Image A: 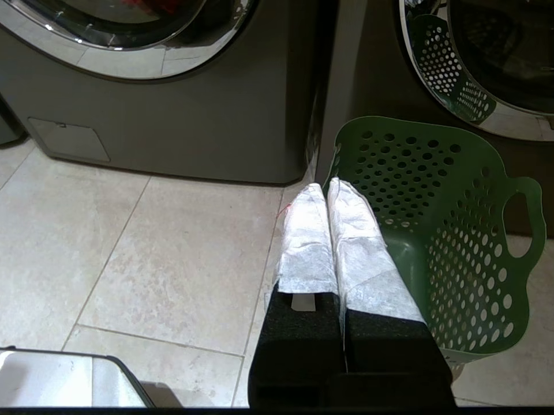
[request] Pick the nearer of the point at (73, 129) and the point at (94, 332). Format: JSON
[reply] {"value": "point at (94, 332)"}
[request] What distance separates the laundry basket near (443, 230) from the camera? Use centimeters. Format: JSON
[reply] {"value_cm": 73.5}
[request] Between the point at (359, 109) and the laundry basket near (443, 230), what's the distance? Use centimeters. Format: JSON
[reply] {"value_cm": 30.0}
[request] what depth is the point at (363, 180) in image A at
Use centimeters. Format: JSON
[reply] {"value_cm": 72.6}
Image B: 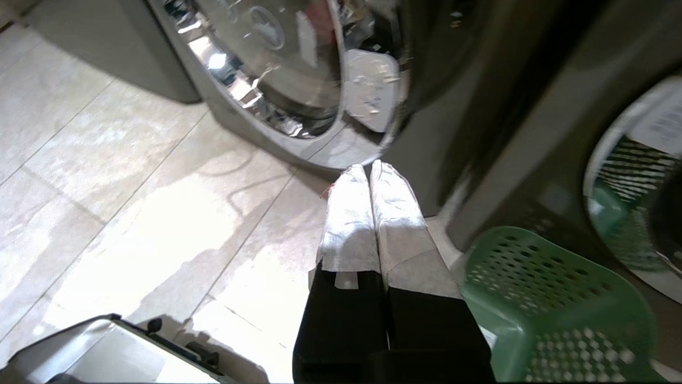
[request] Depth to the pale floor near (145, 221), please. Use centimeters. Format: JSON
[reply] {"value_cm": 94.1}
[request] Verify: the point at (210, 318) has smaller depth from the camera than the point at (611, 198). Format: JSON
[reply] {"value": false}
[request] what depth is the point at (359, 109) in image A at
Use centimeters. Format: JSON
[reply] {"value_cm": 66.7}
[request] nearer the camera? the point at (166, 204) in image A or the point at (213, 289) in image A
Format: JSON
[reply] {"value": "point at (213, 289) in image A"}
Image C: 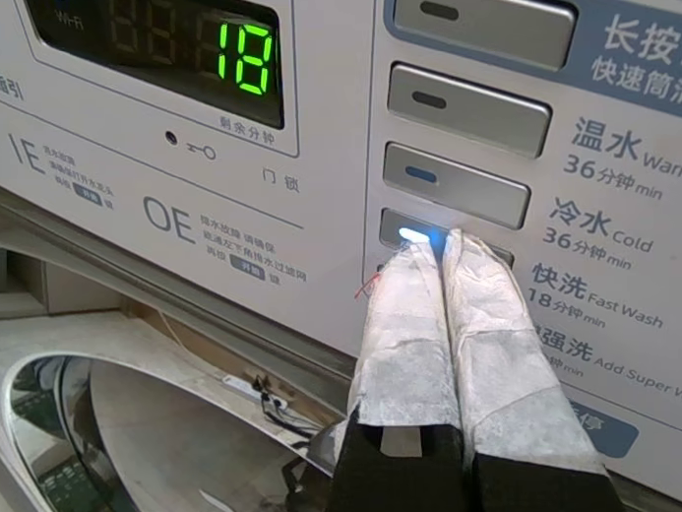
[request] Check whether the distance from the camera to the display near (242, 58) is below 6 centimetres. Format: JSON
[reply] {"value": false}
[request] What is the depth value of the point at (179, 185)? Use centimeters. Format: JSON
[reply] {"value_cm": 16.2}
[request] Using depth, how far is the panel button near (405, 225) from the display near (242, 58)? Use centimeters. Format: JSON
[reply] {"value_cm": 4.6}
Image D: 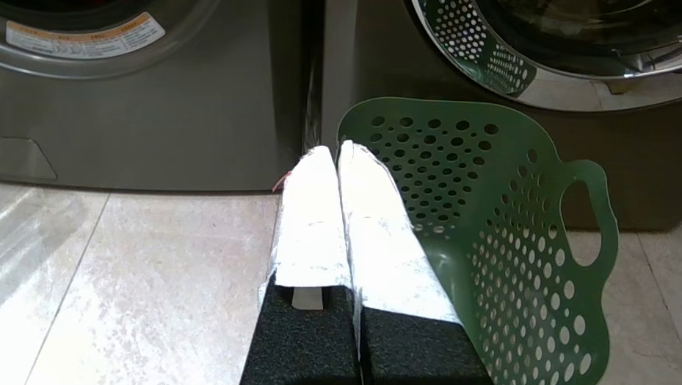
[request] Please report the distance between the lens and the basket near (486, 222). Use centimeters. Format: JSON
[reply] {"value_cm": 76.2}
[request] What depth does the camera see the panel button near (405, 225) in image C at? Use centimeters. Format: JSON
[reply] {"value_cm": 13.1}
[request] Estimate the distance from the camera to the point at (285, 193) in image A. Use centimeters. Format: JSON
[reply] {"value_cm": 93.6}
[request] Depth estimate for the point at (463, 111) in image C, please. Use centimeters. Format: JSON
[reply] {"value_cm": 10.8}
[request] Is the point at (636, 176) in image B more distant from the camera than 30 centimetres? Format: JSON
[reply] {"value": true}
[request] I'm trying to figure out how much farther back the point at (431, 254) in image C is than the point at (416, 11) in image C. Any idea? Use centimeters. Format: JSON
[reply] {"value_cm": 2.2}
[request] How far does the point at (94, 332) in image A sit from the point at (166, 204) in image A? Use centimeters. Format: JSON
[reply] {"value_cm": 32.0}
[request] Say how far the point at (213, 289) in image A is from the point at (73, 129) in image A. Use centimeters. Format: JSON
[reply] {"value_cm": 48.5}
